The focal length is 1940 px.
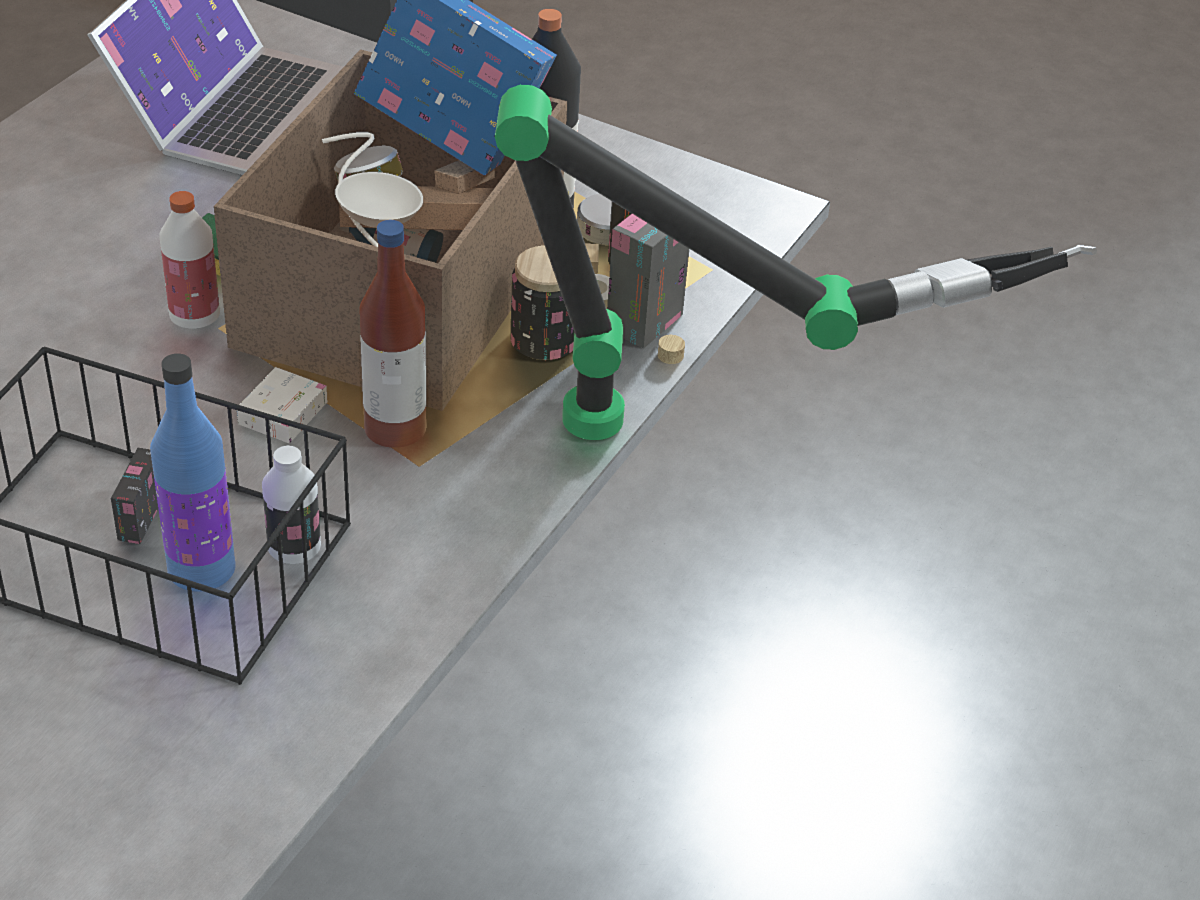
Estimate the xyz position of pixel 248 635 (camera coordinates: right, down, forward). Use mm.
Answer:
(-385, 203, 2121)

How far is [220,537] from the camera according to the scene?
2129mm

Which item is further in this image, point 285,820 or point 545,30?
point 545,30

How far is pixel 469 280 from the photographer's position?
2369 mm

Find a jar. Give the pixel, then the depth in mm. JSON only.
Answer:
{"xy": [538, 309], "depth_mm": 2431}

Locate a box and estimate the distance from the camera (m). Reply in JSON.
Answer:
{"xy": [646, 280], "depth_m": 2.448}

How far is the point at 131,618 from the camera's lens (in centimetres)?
213.0

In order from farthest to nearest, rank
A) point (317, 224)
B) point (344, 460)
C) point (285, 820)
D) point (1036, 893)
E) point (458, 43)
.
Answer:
1. point (1036, 893)
2. point (317, 224)
3. point (458, 43)
4. point (344, 460)
5. point (285, 820)

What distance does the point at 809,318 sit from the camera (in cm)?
213.5

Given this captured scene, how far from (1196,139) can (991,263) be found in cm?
273.5

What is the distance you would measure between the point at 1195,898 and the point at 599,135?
1.52m

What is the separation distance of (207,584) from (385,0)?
2581 mm

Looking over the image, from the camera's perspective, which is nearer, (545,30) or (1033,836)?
(545,30)

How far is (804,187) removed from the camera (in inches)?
176.14

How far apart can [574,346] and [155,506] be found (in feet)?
1.72

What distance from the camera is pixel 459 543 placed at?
2242mm

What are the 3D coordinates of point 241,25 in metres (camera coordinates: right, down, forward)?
(-0.548, -0.649, 2.961)

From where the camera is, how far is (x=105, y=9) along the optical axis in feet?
16.06

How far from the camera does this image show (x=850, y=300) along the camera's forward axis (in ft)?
7.05
